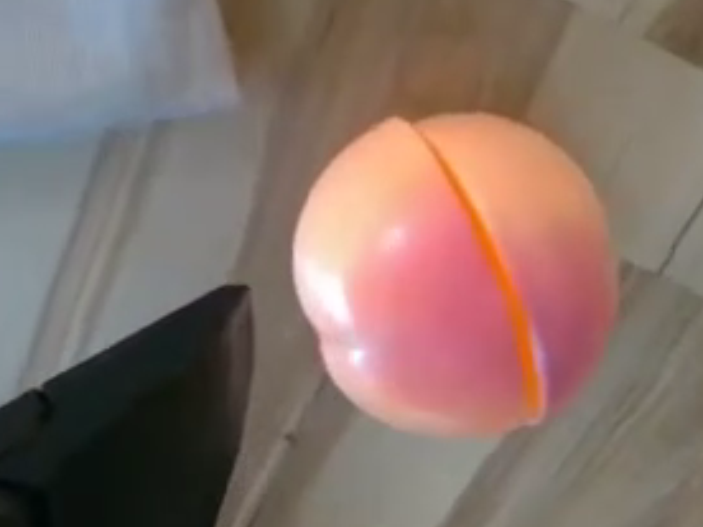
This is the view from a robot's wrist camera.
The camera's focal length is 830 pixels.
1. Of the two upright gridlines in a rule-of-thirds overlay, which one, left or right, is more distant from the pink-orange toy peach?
left
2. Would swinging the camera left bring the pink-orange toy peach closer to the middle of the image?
no
